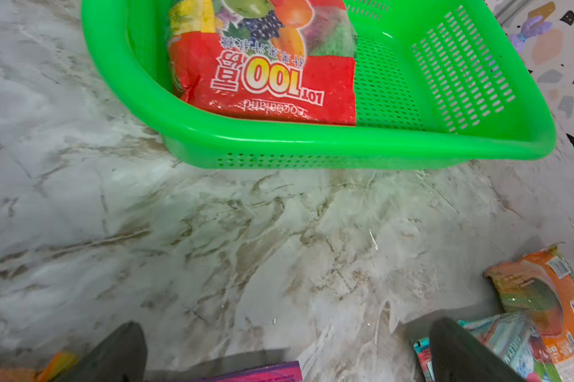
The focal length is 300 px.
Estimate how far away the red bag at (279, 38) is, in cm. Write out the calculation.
Real size ≈ 14.1 cm
Edges: (171, 31), (356, 43)
Size in pixels = sqrt((356 - 171)^2 + (43 - 31)^2) = 185 px
Depth = focal length * real size / size in pixels = 300 * 14.1 / 185 = 22.9 cm
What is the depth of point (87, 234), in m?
0.174
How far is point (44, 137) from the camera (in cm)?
18.7
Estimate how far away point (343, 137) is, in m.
0.155
